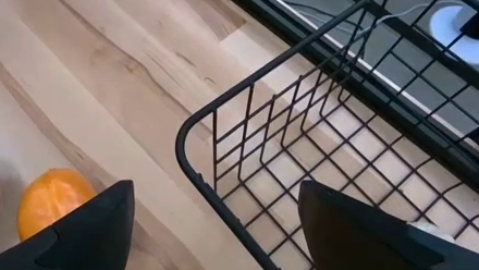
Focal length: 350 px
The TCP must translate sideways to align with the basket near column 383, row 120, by 6.5 inches to the right.
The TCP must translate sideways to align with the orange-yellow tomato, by 3.9 inches to the left.
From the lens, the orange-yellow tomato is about 9.2 inches away.
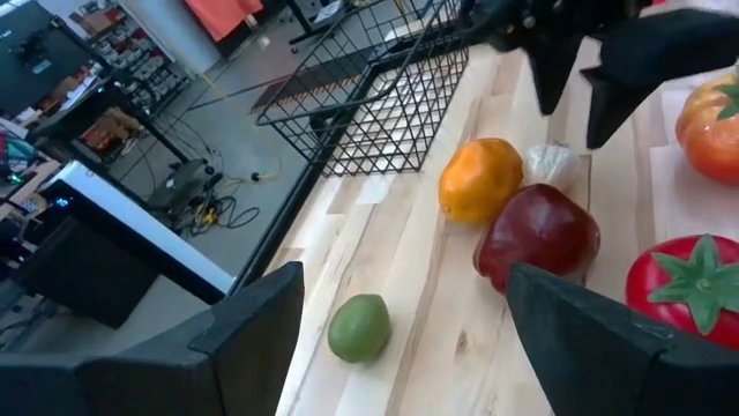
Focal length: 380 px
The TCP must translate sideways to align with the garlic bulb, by 5.6 inches to the right.
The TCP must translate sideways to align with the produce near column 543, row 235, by 4.0 inches to the right.
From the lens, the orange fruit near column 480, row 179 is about 12.6 inches away.
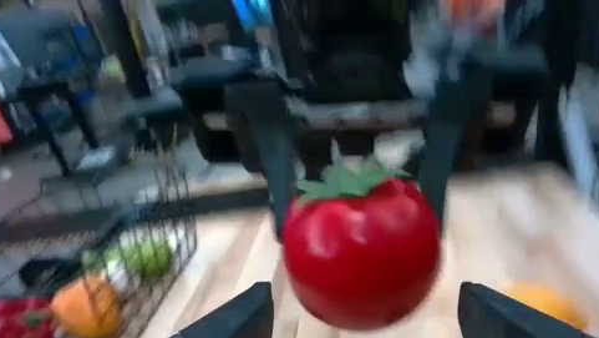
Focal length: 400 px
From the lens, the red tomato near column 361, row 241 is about 5.6 inches away.
